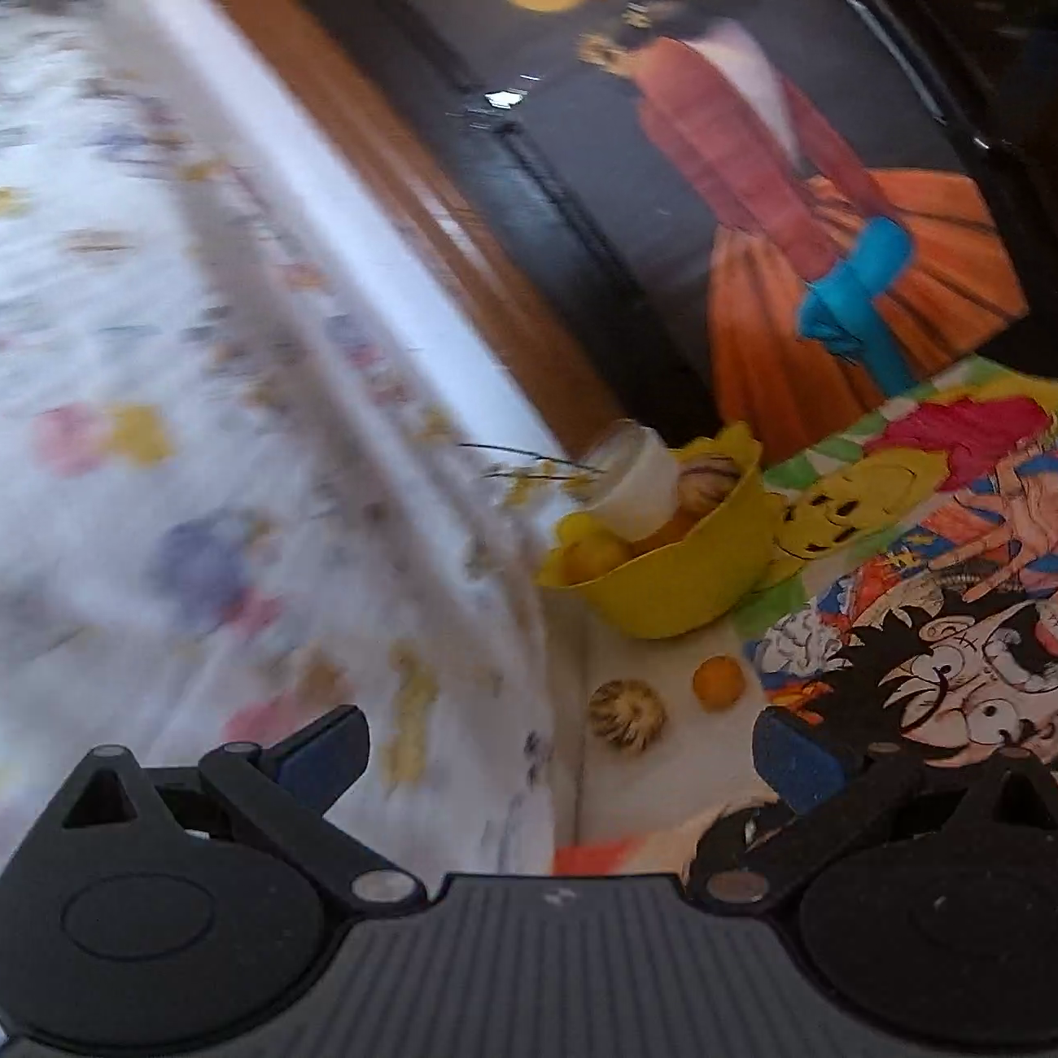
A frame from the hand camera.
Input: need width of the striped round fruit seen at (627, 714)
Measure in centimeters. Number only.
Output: 5.3
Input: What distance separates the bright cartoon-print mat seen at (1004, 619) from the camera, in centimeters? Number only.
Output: 26.3
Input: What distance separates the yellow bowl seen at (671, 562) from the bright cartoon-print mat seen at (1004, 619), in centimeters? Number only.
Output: 23.4
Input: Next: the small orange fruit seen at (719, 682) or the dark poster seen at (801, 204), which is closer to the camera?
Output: small orange fruit
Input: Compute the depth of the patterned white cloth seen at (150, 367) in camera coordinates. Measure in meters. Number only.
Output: 0.189
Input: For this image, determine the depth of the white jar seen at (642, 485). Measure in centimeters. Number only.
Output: 43.9
